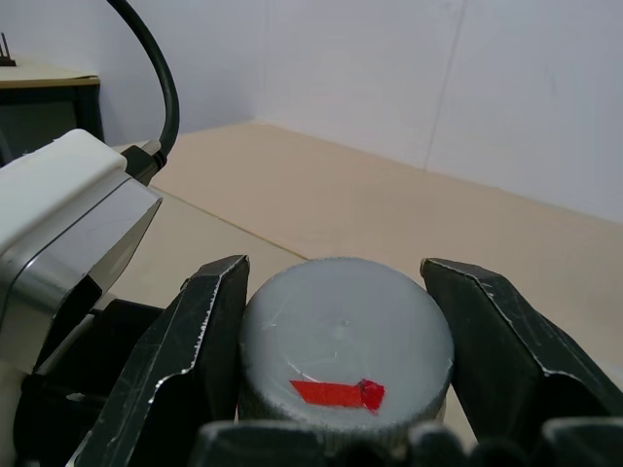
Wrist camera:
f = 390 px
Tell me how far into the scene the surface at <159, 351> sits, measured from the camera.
2.4 in, roughly.
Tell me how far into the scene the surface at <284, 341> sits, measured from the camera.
3.0 in, roughly.
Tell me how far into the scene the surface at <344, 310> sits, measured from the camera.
3.3 in, roughly.
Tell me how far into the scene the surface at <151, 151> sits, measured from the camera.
4.9 in, roughly.
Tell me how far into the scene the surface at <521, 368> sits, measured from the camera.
2.4 in, roughly.
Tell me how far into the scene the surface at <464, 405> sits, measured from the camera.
3.1 in, roughly.
